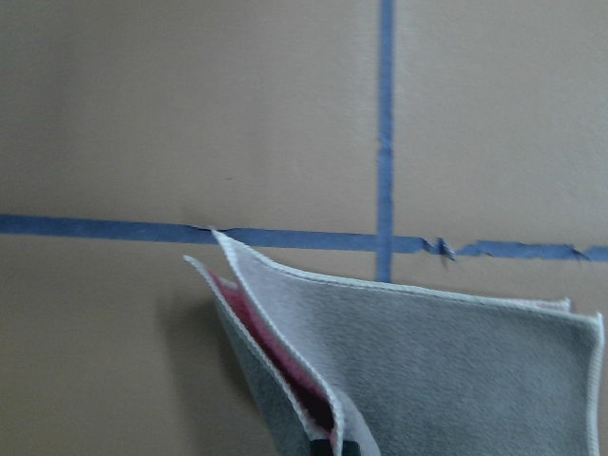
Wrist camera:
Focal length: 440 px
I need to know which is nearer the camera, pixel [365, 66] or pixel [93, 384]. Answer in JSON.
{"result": "pixel [93, 384]"}

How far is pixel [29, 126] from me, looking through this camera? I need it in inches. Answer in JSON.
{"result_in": 9.3}

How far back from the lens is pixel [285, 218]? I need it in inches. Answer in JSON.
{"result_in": 10.0}

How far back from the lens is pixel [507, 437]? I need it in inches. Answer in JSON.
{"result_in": 9.8}

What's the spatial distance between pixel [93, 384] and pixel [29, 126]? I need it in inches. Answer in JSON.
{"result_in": 5.5}

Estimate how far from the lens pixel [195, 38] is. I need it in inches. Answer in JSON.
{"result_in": 10.2}

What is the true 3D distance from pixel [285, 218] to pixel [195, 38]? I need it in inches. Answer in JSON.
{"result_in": 4.7}

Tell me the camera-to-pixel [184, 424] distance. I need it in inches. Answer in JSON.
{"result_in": 8.9}

